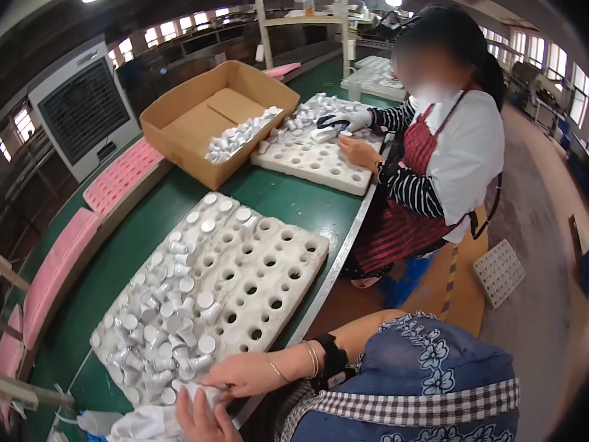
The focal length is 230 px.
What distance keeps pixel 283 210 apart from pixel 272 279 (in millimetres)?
206

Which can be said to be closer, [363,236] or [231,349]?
[231,349]

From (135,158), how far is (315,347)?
968mm

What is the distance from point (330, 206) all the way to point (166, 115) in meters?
0.63

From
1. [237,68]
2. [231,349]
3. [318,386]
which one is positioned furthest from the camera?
[237,68]

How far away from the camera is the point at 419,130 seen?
1.812 feet

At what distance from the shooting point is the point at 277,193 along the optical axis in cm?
62.3

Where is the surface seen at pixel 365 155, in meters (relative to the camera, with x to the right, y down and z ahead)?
(0.197, -0.178, 0.583)

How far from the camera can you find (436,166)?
1.537 feet

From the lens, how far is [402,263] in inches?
32.99

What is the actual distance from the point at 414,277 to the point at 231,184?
0.81 m

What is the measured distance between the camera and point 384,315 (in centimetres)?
33.3

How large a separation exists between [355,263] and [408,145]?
1.294ft

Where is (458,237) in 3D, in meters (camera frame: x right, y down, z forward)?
(0.542, 0.053, 0.597)

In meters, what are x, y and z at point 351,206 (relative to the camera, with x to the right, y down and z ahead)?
(0.149, -0.037, 0.575)

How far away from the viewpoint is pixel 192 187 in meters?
0.71

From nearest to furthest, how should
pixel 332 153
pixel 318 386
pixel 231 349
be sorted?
1. pixel 318 386
2. pixel 231 349
3. pixel 332 153

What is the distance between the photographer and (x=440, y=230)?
59.3 cm

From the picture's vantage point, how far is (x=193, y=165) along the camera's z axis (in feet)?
1.94

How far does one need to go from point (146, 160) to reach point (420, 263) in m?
1.16

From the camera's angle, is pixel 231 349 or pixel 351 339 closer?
pixel 351 339

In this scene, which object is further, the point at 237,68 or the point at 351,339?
the point at 237,68

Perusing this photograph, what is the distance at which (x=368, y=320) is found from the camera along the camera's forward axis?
1.078ft
